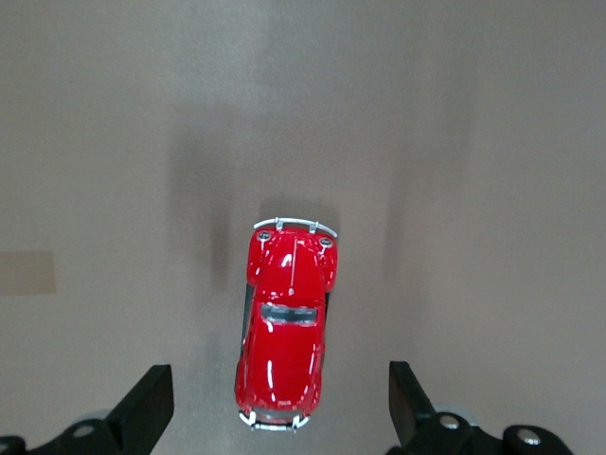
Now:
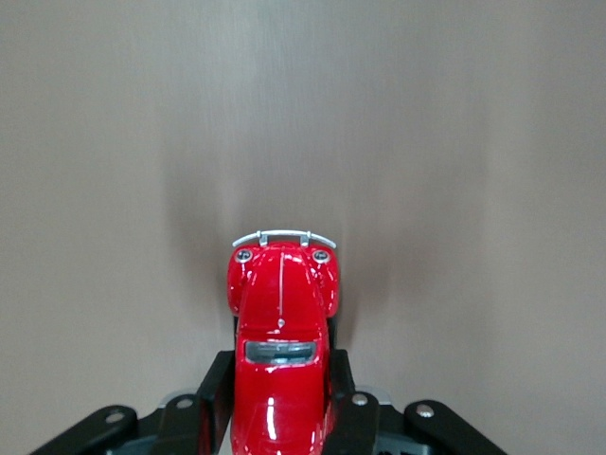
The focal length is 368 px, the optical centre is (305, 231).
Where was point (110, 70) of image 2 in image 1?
[175, 272]
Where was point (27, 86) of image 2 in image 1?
[108, 278]
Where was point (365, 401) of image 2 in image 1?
on the gripper
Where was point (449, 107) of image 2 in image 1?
[430, 316]
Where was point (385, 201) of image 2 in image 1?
[377, 378]
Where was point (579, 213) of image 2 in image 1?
[515, 393]
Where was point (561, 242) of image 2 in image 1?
[500, 412]
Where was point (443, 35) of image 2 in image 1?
[431, 265]
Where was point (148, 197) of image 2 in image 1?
[196, 366]
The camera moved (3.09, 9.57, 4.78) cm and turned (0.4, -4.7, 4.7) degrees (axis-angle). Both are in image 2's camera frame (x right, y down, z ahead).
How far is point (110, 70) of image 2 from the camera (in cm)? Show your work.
Match in image 1: (175, 272)
Lens distortion: small
Corrected for the turn = (175, 272) rotated by (-0.4, 4.7, -4.7) degrees = (212, 283)
Parallax in y = 283 - 70 = 213 px
Pixels from centre = 283 - 231 = 52 px
Depth = (focal length × move down - pixels from centre × move ahead) / parallax = (368 × 9.57 - 52 × 4.78) / 213 = (3521.76 - 248.56) / 213 = 3273.2 / 213 = 15.4 cm
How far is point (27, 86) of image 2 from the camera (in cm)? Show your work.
Match in image 1: (108, 278)
Lens distortion: small
Corrected for the turn = (108, 278) rotated by (-0.4, 4.7, -4.7) degrees = (149, 293)
Parallax in y = 293 - 86 = 207 px
Pixels from centre = 293 - 231 = 62 px
Depth = (focal length × move down - pixels from centre × move ahead) / parallax = (368 × 9.57 - 62 × 4.78) / 207 = (3521.76 - 296.36) / 207 = 3225.4 / 207 = 15.6 cm
